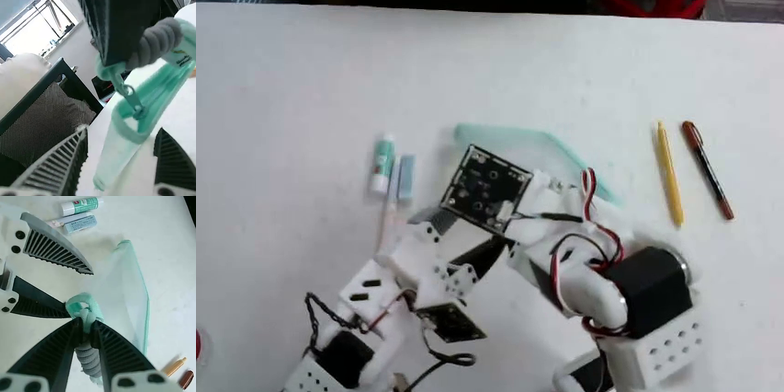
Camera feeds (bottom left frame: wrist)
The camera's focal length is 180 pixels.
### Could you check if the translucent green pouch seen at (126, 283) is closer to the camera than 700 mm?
Yes.

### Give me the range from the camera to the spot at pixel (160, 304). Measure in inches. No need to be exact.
15

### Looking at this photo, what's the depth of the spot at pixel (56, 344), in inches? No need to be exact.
4

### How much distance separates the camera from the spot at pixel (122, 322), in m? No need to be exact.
0.35

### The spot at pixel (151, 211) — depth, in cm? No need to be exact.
40

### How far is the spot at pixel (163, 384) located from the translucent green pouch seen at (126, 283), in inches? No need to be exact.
12

